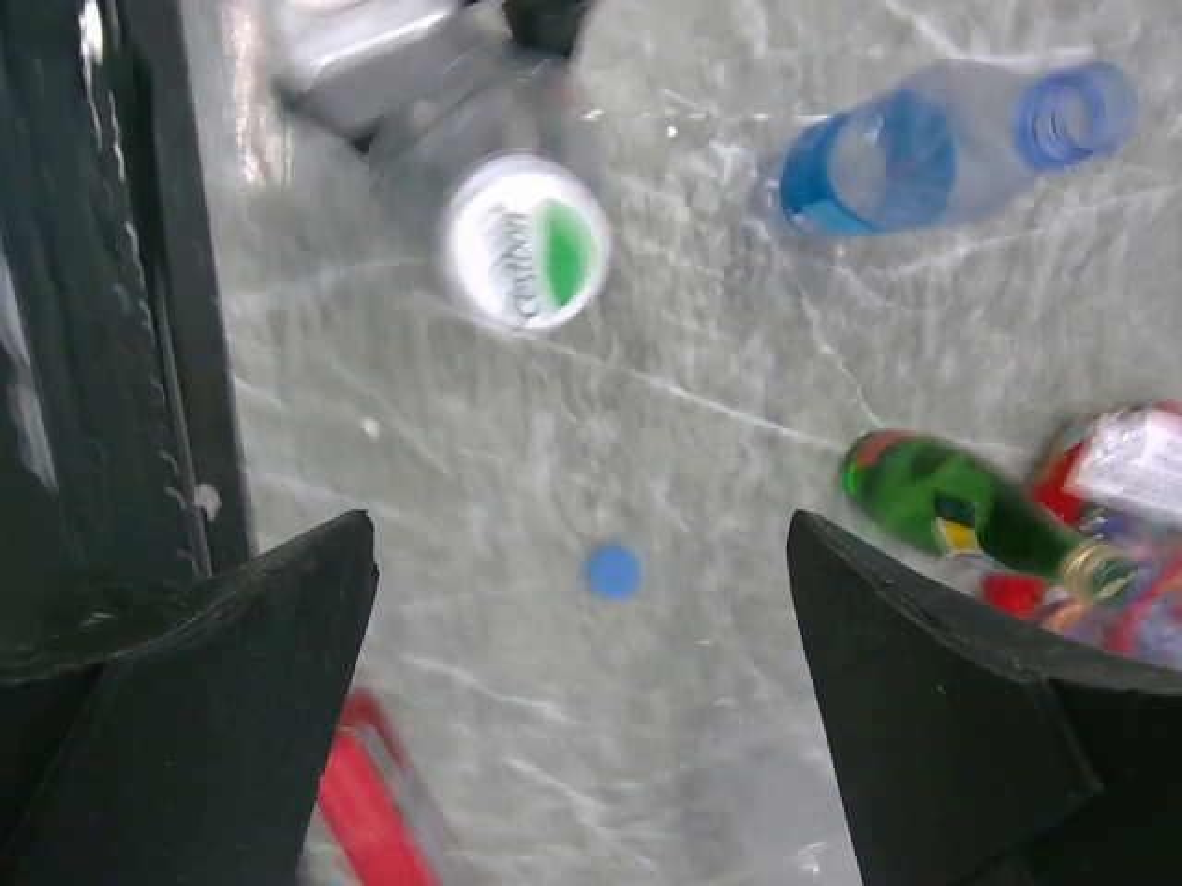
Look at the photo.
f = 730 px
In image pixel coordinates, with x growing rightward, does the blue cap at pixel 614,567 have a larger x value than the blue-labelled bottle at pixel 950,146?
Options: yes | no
no

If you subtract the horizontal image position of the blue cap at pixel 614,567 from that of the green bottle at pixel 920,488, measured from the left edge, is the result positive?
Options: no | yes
yes

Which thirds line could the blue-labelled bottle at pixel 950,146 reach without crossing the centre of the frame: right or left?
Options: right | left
right

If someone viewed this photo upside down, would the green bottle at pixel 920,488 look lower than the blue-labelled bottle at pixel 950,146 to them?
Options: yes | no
no

